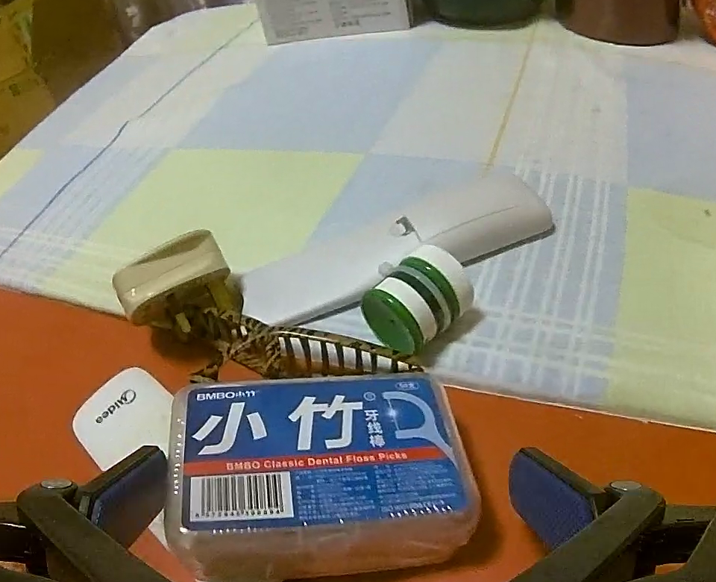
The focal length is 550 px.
Along the camera's viewing axis, the point at (352, 512) is 12 cm out.
Of the point at (605, 385) and the point at (41, 530), the one in front from the camera's view is the point at (41, 530).
A string stretched from the point at (605, 385) to the point at (29, 253) would measure 34 cm.
The estimated depth of the point at (62, 82) from the camera is 96 cm.
The point at (133, 65) lies at roughly 52 cm from the camera.
As far as I can tell, the point at (29, 253) is 32 cm from the camera.
The camera sees the point at (455, 162) at a depth of 29 cm.
The real-world distance between the point at (62, 82) and the point at (133, 65) is approximately 60 cm.
